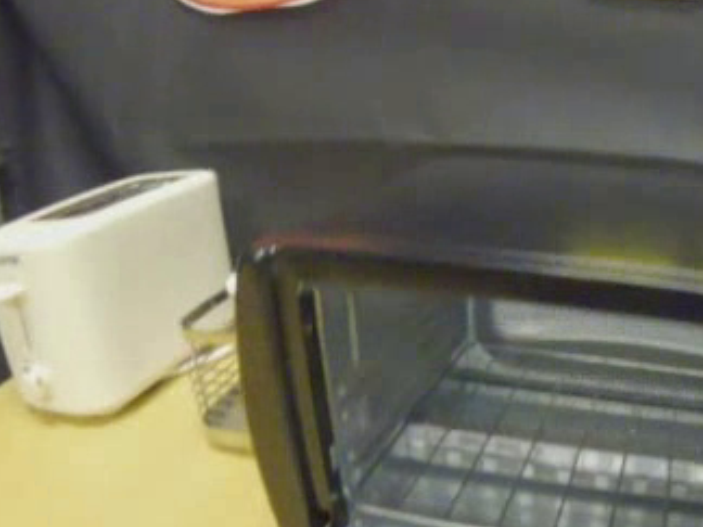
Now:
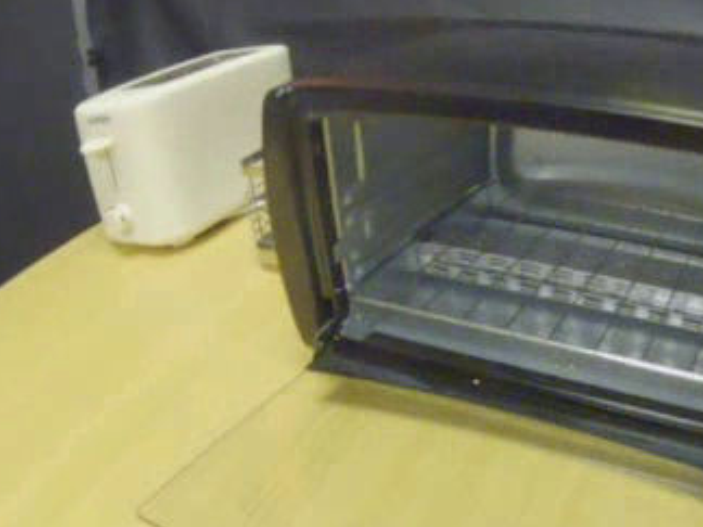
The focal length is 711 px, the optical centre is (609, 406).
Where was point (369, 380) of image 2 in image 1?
out of view
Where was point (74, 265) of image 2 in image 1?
out of view
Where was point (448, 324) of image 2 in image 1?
out of view
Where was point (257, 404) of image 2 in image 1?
out of view
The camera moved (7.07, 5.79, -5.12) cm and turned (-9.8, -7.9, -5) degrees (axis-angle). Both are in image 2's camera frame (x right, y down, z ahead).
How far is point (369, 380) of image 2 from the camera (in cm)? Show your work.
In image 1: out of view, so can't triangulate
Depth by eye ~ 40.4 cm
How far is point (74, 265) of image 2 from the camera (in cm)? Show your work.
In image 1: out of view, so can't triangulate
Depth by eye ~ 54.0 cm
